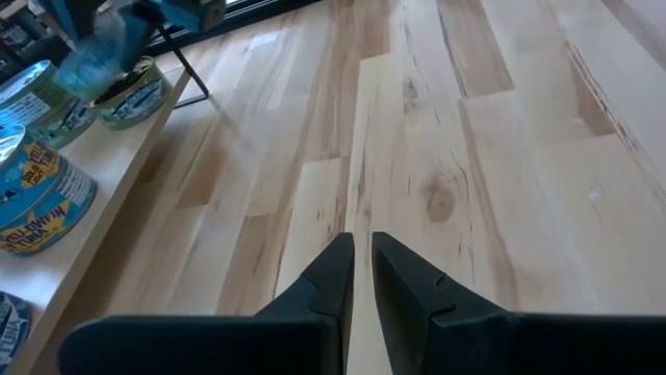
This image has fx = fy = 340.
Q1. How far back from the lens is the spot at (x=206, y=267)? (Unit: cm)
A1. 25.6 cm

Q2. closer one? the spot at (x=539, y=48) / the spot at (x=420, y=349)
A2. the spot at (x=420, y=349)

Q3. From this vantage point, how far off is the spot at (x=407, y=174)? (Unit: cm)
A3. 24.6 cm

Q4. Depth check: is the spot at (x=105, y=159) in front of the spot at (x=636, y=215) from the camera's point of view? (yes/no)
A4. no

